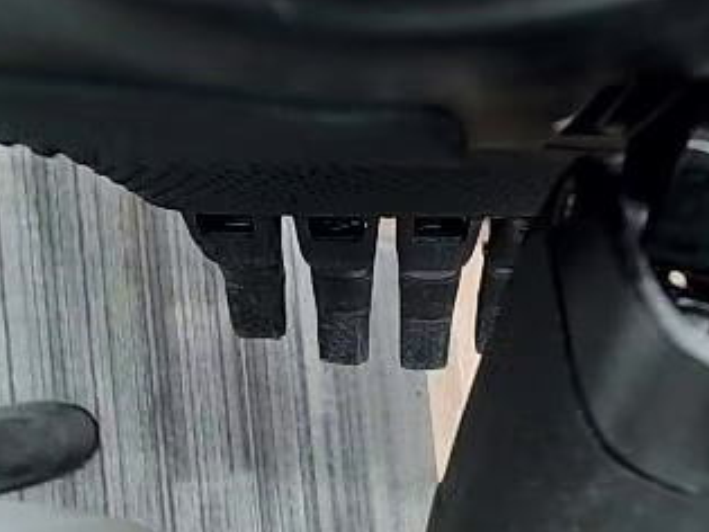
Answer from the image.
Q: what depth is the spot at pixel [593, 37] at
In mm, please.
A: About 52 millimetres from the camera.
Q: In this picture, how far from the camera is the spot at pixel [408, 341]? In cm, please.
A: Somewhere near 16.8 centimetres.
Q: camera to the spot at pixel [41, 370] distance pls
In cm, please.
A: Estimated at 58.1 centimetres.
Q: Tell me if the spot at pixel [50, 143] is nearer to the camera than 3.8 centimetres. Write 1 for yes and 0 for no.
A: 0
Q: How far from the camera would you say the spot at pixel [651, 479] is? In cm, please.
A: Depth: 5.7 centimetres.
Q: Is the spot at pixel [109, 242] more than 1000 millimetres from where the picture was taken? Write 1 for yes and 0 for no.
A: 0
